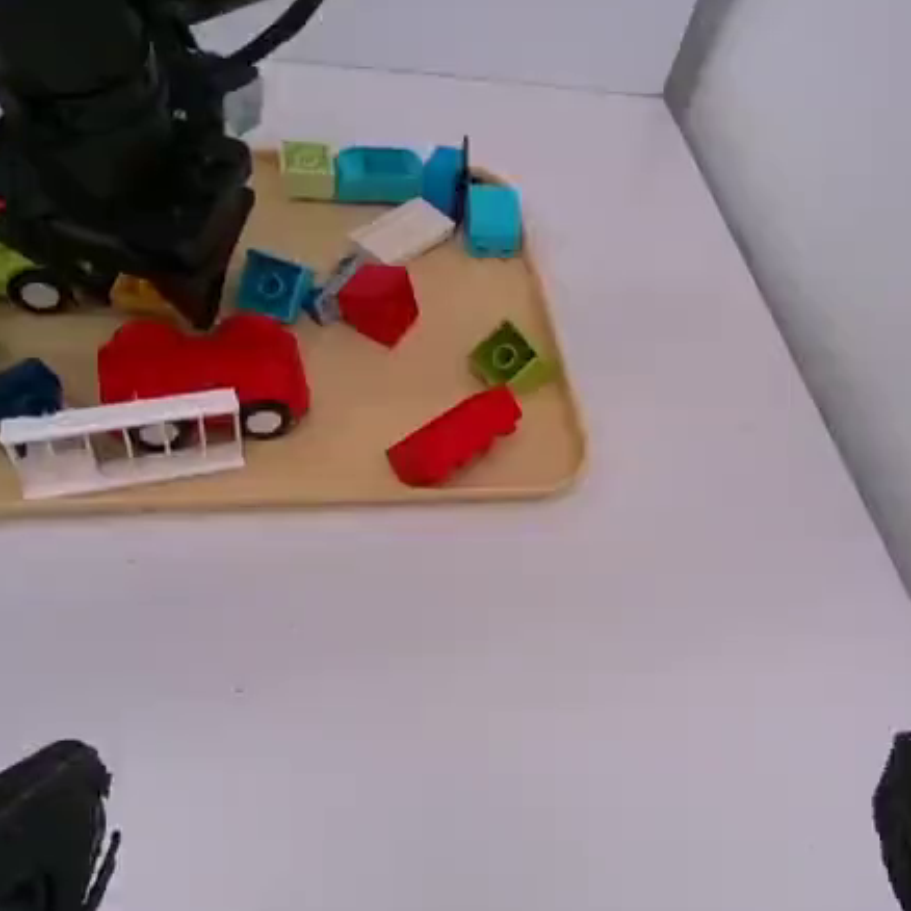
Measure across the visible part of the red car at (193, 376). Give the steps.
Physical size: about 9.4 cm
Edges: (98, 376), (304, 376)
Size in pixels = 304 - 98 = 206 px
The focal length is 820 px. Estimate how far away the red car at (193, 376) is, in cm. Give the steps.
Depth = focal length * physical size / size in pixels = 820 * 9.4 / 206 = 37.4 cm
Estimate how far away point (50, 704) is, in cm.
31.9
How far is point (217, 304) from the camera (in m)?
0.409
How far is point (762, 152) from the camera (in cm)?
60.4
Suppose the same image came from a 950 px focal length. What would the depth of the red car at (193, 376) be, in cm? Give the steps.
Depth = focal length * physical size / size in pixels = 950 * 9.4 / 206 = 43.3 cm
